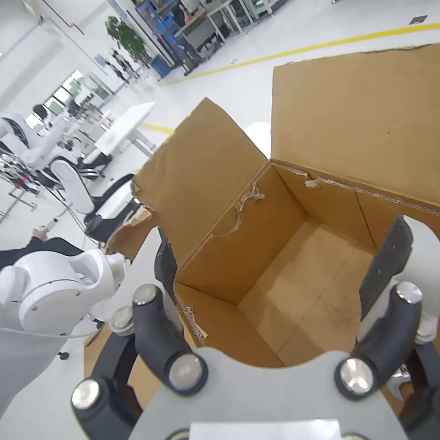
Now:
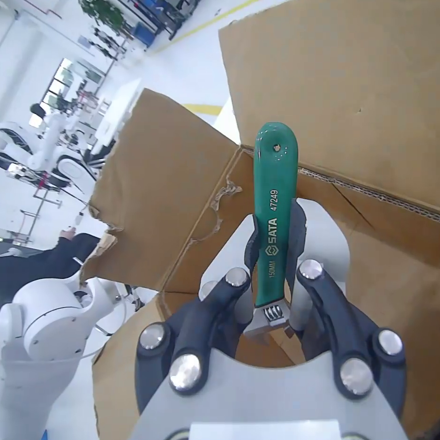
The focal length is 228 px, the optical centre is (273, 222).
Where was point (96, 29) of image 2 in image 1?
[115, 51]
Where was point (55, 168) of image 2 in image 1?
[47, 168]
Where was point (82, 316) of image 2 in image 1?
[86, 292]
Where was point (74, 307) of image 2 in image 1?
[79, 283]
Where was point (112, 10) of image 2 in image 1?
[135, 38]
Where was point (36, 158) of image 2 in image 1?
[33, 153]
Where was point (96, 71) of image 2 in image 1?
[105, 88]
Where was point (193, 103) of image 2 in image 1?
hidden
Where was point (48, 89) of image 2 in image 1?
[53, 95]
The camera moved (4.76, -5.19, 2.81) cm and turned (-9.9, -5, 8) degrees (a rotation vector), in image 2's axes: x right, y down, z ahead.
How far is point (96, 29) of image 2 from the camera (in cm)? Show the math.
Match in image 1: (115, 51)
Lens distortion: too large to triangulate
Depth by eye ≈ 471.3 cm
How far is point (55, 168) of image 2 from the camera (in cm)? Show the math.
Match in image 1: (47, 168)
Lens distortion: too large to triangulate
Depth by eye ≈ 163.1 cm
